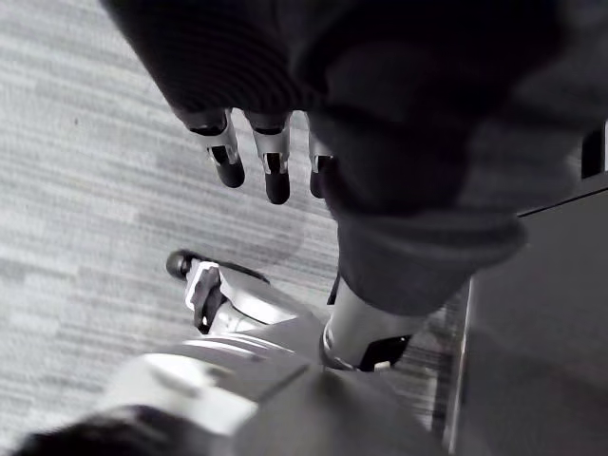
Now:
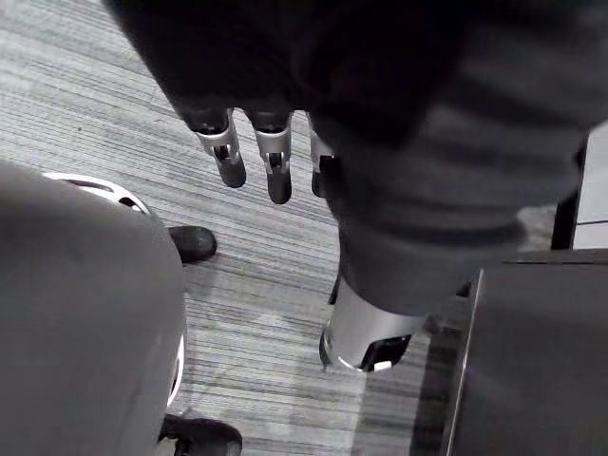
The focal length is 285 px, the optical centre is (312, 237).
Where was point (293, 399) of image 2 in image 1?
hidden
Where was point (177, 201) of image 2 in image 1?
[163, 189]
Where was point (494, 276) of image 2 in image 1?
hidden
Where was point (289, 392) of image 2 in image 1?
hidden
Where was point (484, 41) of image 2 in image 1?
on the gripper
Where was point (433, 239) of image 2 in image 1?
on the gripper
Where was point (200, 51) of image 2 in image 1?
on the gripper
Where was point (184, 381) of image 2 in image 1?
hidden
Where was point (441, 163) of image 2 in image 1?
on the gripper
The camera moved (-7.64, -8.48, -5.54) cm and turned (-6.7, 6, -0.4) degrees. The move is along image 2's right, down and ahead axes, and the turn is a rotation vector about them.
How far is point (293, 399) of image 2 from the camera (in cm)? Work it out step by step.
In image 1: hidden, so can't triangulate
Depth by eye ≈ 60.5 cm
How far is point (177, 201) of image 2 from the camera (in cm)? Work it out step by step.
In image 1: (163, 189)
Lens distortion: small
Corrected for the turn = (163, 189) rotated by (6.7, -6, 0.4) degrees = (118, 148)
Disparity in x = 118 - 177 = -59 px
Pixels from centre = 118 - 312 = -194 px
Depth = (focal length × move right - pixels from centre × move ahead) / disparity = (285 × (-7.64) - (-194) × (-5.54)) / (-59) = (-2177.4 - 1074.76) / (-59) = -3252.16 / (-59) = 55.1 cm
